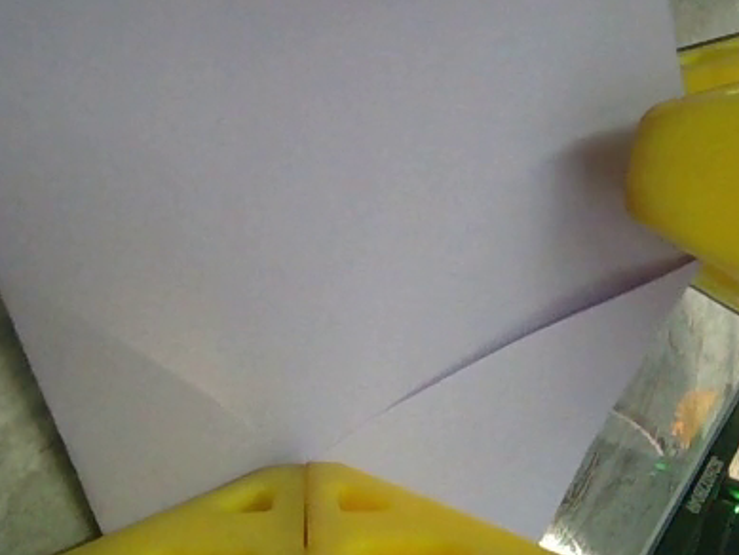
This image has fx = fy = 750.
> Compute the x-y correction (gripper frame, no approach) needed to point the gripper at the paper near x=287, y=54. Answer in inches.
0.1 inches to the left, then 2.1 inches up.
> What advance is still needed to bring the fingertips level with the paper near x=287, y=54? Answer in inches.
0.4 inches.
